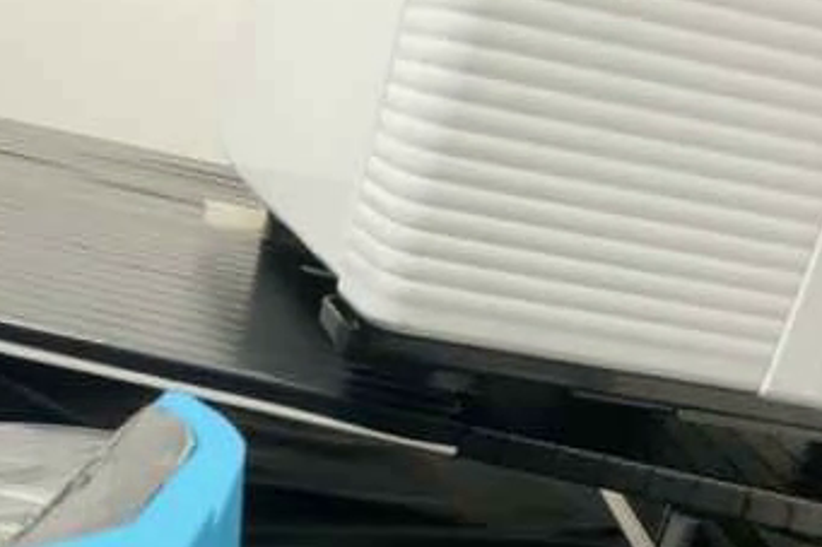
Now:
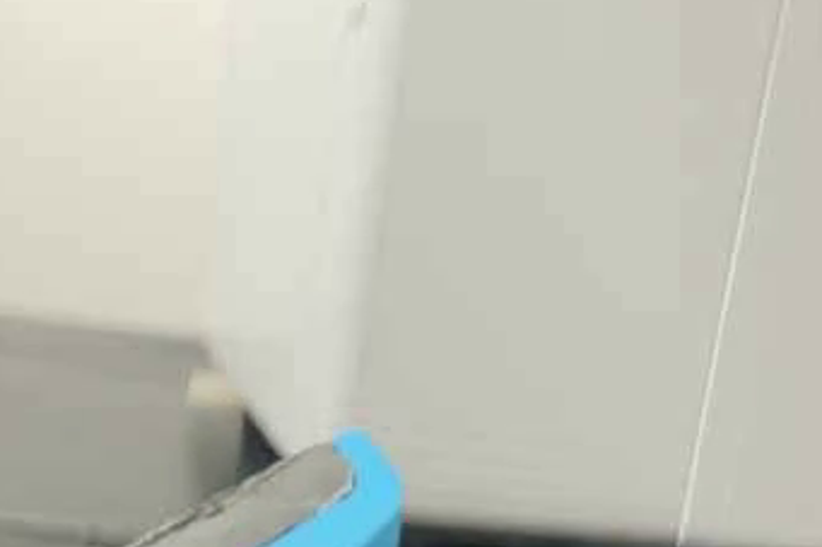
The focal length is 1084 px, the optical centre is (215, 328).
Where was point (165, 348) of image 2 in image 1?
[173, 168]
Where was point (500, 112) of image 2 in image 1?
out of view
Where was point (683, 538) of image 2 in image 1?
[762, 395]
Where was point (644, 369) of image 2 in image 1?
[755, 204]
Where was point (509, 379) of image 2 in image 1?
[603, 202]
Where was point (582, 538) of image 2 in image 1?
[651, 386]
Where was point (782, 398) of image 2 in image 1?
out of view
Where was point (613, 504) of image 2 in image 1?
[693, 352]
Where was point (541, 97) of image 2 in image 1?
out of view
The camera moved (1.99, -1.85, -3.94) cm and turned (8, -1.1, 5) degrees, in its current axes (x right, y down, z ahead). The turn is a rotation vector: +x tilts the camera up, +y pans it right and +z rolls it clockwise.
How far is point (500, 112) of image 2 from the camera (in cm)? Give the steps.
Match in image 1: out of view, so can't triangulate
Depth by eye ≈ 33.1 cm
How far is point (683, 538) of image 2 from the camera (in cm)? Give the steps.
Match in image 1: (762, 395)
Lens distortion: small
With the camera's turn undone = (762, 395) rotated by (-8, 1.1, -5) degrees = (808, 500)
Parallax in x = 808 − 683 = 125 px
Pixels from centre = 808 − 215 = 593 px
Depth = (focal length × move right − pixels from centre × move ahead) / parallax = (1084 × 1.99 − 593 × (-3.94)) / 125 = (2157.16 − (-2336.42)) / 125 = 4493.58 / 125 = 35.9 cm
